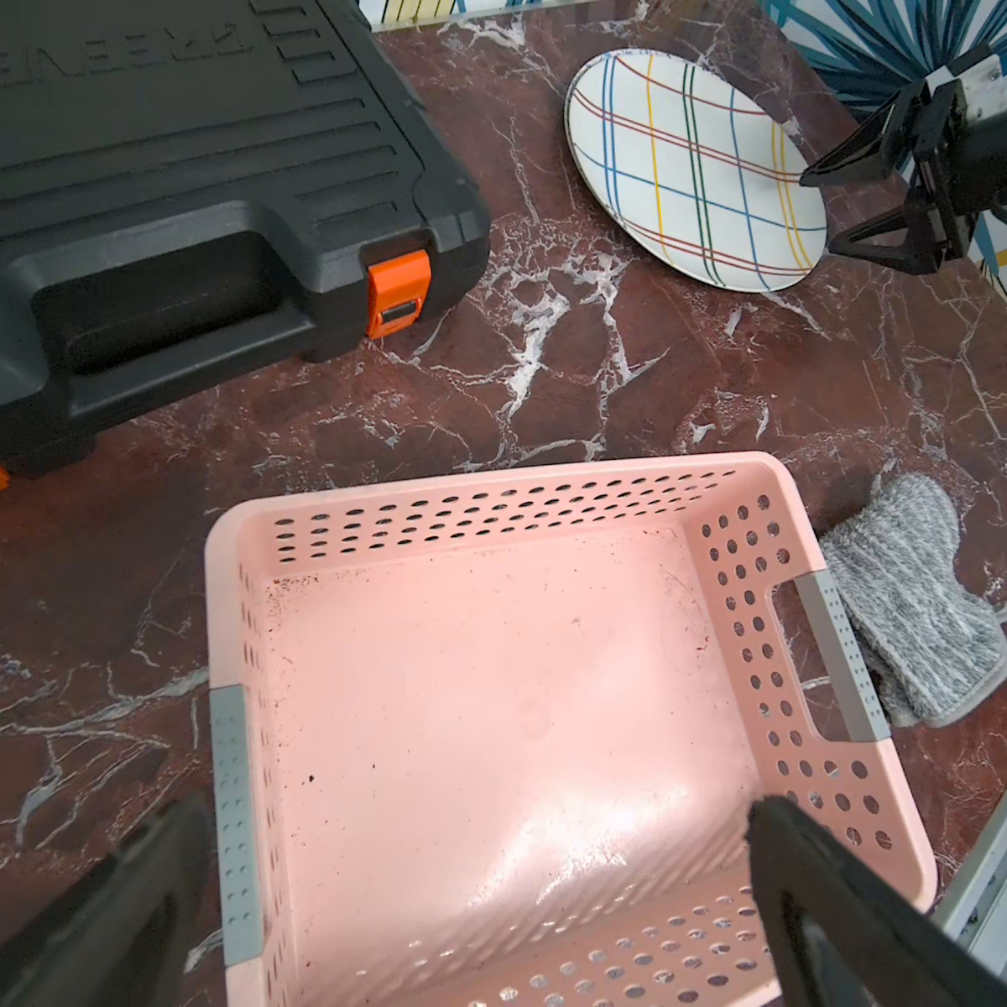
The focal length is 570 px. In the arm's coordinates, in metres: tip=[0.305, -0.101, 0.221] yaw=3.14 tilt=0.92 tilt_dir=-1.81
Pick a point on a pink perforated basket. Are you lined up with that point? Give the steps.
Pink perforated basket: pixel (507, 704)
Going straight down, the gripper lands at: (355, 785)
Offset right in the picture ≈ 0.079 m
Offset up in the picture ≈ 0.036 m
Picture right, in the arm's axes = (cos(yaw), sin(yaw)) = (cos(3.14), sin(3.14)) = (-1.000, 0.002)
Picture up, in the arm's axes = (-sin(yaw), cos(yaw)) = (-0.002, -1.000)
Move = offset right × picture right + offset up × picture up = 0.079 × (-1.000, 0.002) + 0.036 × (-0.002, -1.000) = (-0.079, -0.036) m
New position = tip + move = (0.305, -0.101) + (-0.079, -0.036) = (0.226, -0.137) m
Length of the move = √((-0.079)² + (-0.036)²) = 0.087 m
Lined up (within 0.02 m)? 0.087 ≥ 0.02, so no
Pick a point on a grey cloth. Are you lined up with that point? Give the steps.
Grey cloth: pixel (932, 641)
Going straight down, the gripper lands at: (355, 785)
Offset right in the picture ≈ 0.361 m
Offset up in the picture ≈ 0.075 m
Picture right, in the arm's axes = (cos(yaw), sin(yaw)) = (cos(3.14), sin(3.14)) = (-1.000, 0.002)
Picture up, in the arm's axes = (-sin(yaw), cos(yaw)) = (-0.002, -1.000)
Move = offset right × picture right + offset up × picture up = 0.361 × (-1.000, 0.002) + 0.075 × (-0.002, -1.000) = (-0.361, -0.074) m
New position = tip + move = (0.305, -0.101) + (-0.361, -0.074) = (-0.056, -0.175) m
Length of the move = √((-0.361)² + (-0.074)²) = 0.369 m
Lined up (within 0.02 m)? 0.369 ≥ 0.02, so no
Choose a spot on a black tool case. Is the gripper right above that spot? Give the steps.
Black tool case: pixel (20, 215)
Going straight down, the gripper lands at: (355, 785)
Offset right in the picture ≈ -0.168 m
Offset up in the picture ≈ 0.215 m
Picture right, in the arm's axes = (cos(yaw), sin(yaw)) = (cos(3.14), sin(3.14)) = (-1.000, 0.002)
Picture up, in the arm's axes = (-sin(yaw), cos(yaw)) = (-0.002, -1.000)
Move = offset right × picture right + offset up × picture up = -0.168 × (-1.000, 0.002) + 0.215 × (-0.002, -1.000) = (0.168, -0.215) m
New position = tip + move = (0.305, -0.101) + (0.168, -0.215) = (0.473, -0.316) m
Length of the move = √(0.168² + (-0.215)²) = 0.273 m
Lined up (within 0.02 m)? 0.273 ≥ 0.02, so no
